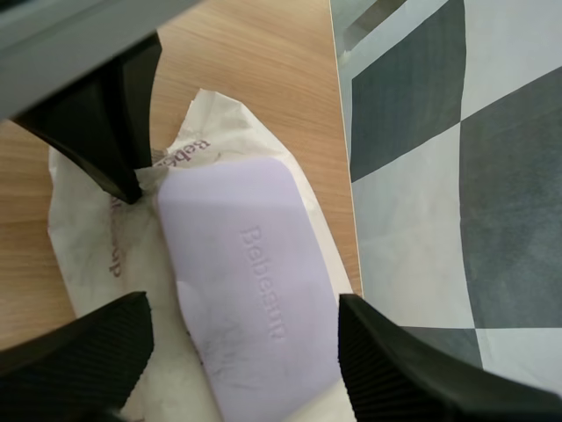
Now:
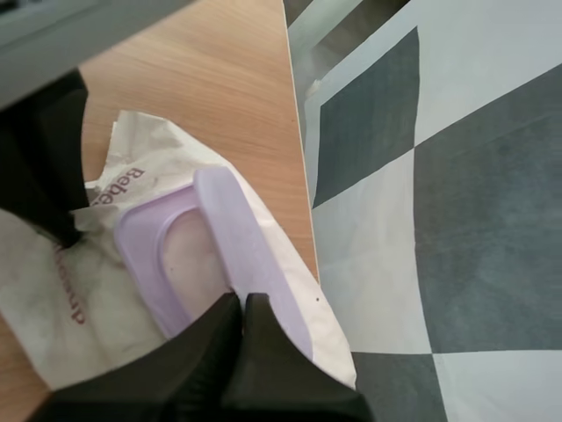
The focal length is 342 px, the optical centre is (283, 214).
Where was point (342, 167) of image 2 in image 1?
[382, 142]
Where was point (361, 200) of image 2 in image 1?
[402, 176]
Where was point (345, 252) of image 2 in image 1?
[385, 228]
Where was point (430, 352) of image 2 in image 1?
[473, 326]
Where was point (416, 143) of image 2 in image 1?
[463, 117]
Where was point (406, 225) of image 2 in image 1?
[451, 200]
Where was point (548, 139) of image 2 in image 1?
out of view
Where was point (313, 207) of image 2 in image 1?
[352, 182]
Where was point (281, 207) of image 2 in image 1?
[323, 181]
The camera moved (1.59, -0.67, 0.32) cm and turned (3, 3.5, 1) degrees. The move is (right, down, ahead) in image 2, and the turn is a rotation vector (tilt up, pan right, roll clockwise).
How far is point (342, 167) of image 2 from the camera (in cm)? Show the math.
Same point in image 1: (382, 142)
Lens distortion: small
With the camera's turn undone = (382, 142) rotated by (-3, -3.5, -1) degrees = (358, 160)
Shift in x = 358 − 342 = 16 px
Pixels from centre = 358 − 283 = 75 px
Depth = (focal length × move right − pixels from centre × move ahead) ÷ shift = (342 × 1.59 − 75 × 0.32) ÷ 16 = (543.78 − 24) ÷ 16 = 519.78 ÷ 16 = 32.5 cm
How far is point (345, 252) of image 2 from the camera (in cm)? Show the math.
Same point in image 1: (385, 228)
Lens distortion: small
With the camera's turn undone = (385, 228) rotated by (-3, -3.5, -1) degrees = (363, 244)
Shift in x = 363 − 345 = 18 px
Pixels from centre = 363 − 283 = 80 px
Depth = (focal length × move right − pixels from centre × move ahead) ÷ shift = (342 × 1.59 − 80 × 0.32) ÷ 18 = (543.78 − 25.6) ÷ 18 = 518.18 ÷ 18 = 28.8 cm
